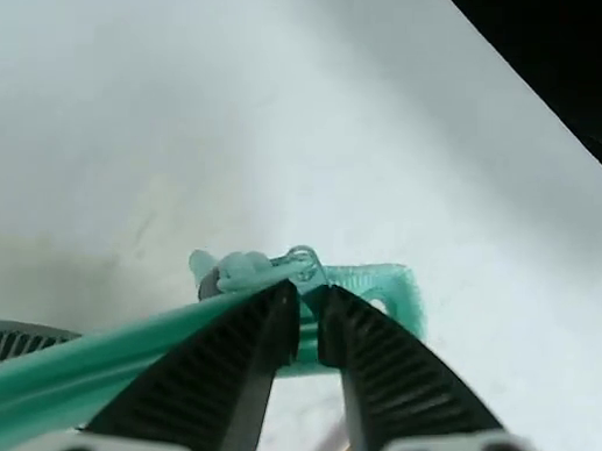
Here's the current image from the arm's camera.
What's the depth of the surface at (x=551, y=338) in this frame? 35.8 centimetres
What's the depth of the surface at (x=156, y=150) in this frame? 33.1 centimetres
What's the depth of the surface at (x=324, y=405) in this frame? 32.0 centimetres
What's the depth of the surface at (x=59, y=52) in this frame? 33.2 centimetres
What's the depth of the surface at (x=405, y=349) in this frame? 10.7 centimetres
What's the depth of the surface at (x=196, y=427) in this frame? 8.6 centimetres
